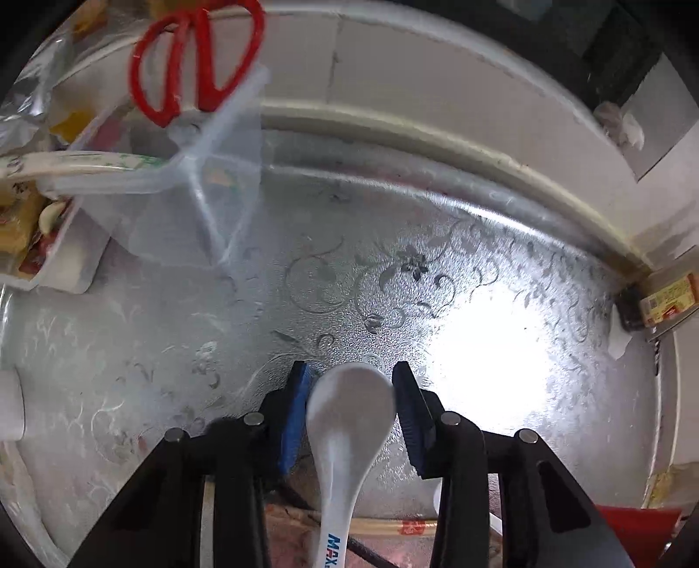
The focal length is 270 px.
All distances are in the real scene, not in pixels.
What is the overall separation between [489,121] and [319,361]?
0.601 ft

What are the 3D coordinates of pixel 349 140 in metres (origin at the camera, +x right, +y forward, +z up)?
(0.001, 0.151, 0.102)

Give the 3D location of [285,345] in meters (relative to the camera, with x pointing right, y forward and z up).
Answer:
(-0.030, 0.124, -0.022)

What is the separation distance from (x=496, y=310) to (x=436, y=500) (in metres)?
0.119

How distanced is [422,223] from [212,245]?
128 mm

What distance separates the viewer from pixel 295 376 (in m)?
0.103

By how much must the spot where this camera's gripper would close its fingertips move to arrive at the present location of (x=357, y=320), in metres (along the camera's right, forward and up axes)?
(0.005, 0.004, 0.024)

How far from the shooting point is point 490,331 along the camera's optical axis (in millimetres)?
147

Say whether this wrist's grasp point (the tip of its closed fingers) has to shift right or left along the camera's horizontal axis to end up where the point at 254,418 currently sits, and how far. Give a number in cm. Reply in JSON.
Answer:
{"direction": "left", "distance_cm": 3.0}

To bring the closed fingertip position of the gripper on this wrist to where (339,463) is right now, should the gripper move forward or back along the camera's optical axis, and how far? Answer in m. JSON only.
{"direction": "back", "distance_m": 0.038}

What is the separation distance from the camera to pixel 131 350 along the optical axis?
10.6 centimetres

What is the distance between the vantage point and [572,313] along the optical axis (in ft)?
0.555

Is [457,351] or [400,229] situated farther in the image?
[400,229]

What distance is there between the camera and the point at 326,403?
0.348 feet

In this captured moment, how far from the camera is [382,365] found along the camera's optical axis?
0.128 metres

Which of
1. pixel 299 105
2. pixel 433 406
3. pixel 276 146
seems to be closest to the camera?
pixel 433 406

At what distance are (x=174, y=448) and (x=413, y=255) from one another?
14.9 centimetres

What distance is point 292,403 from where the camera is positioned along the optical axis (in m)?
0.087

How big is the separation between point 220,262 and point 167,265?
0.034 metres

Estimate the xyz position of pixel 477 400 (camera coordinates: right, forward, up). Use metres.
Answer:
(0.073, 0.130, -0.057)

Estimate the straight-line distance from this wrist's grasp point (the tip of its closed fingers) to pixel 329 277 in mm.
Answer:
48

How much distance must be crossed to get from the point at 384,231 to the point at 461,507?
0.143 m

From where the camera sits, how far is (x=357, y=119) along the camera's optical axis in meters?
0.138

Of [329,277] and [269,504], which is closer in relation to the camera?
[269,504]

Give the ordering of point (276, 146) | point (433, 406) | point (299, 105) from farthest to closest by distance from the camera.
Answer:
point (276, 146) > point (299, 105) > point (433, 406)

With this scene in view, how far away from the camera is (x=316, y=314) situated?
131mm
